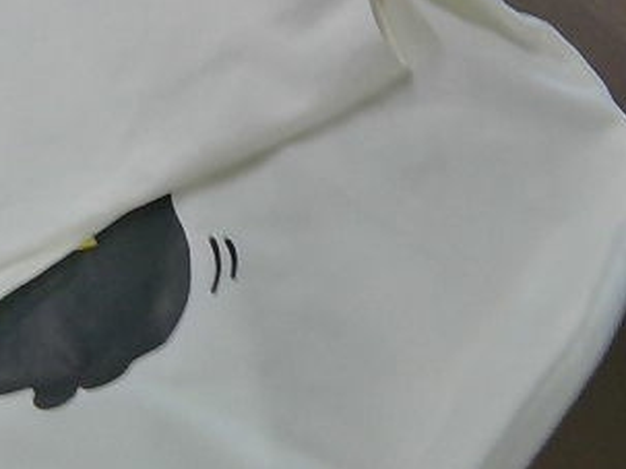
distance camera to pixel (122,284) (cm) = 35.8
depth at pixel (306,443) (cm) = 31.8
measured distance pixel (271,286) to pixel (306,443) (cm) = 5.4
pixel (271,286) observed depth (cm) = 33.2
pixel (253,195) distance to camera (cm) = 33.9
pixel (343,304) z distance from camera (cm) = 32.1
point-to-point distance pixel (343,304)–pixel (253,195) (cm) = 5.2
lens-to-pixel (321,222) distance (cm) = 32.9
